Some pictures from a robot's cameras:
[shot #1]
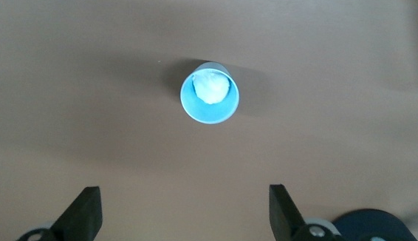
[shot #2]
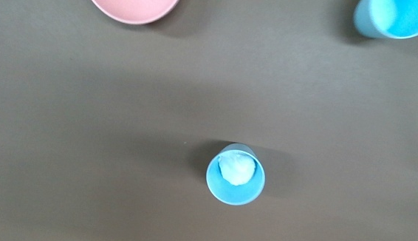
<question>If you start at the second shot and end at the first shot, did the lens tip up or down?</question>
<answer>Down.</answer>
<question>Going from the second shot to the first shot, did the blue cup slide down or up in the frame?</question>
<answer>Up.</answer>
